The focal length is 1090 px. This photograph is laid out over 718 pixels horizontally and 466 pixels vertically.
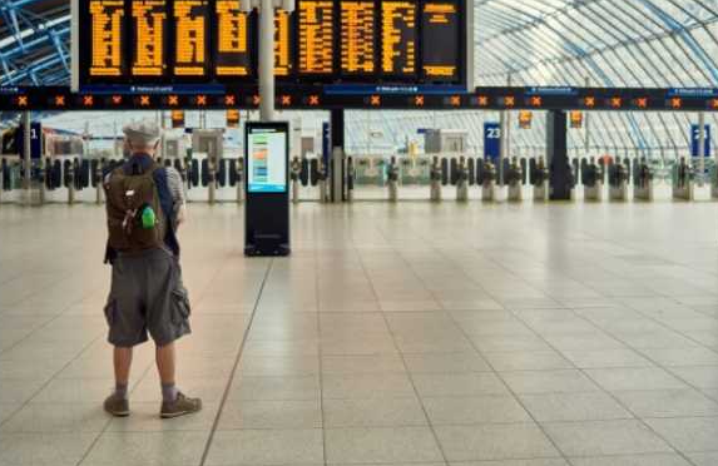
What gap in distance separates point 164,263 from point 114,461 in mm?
1206

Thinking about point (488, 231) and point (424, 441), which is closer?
point (424, 441)

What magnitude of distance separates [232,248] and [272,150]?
1787 millimetres

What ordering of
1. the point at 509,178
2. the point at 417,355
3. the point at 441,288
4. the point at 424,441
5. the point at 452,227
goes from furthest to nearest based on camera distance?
1. the point at 509,178
2. the point at 452,227
3. the point at 441,288
4. the point at 417,355
5. the point at 424,441

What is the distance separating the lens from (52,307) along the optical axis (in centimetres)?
971

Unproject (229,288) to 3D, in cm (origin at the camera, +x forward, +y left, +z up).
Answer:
(1102, 130, -56)

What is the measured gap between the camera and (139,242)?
220 inches

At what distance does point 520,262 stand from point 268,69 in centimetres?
436

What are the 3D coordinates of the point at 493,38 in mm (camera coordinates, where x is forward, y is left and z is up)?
(60266, -7440, 10813)

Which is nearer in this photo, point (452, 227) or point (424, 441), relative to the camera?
point (424, 441)

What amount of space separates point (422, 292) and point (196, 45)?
857cm

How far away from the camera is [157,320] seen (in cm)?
568

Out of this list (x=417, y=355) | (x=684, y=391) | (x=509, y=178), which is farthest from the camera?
(x=509, y=178)

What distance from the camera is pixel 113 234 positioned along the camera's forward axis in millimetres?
5639

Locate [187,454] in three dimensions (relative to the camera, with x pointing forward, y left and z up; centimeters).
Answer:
(494, 77, -100)

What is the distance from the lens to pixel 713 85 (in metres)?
41.8

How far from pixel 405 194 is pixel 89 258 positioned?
21.7 m

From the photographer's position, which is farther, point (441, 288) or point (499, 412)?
point (441, 288)

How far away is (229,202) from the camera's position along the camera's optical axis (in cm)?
3103

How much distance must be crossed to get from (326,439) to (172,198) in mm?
1508

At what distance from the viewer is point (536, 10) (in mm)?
50120

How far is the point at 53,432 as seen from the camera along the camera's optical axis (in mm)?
5347

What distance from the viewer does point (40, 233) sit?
18891mm
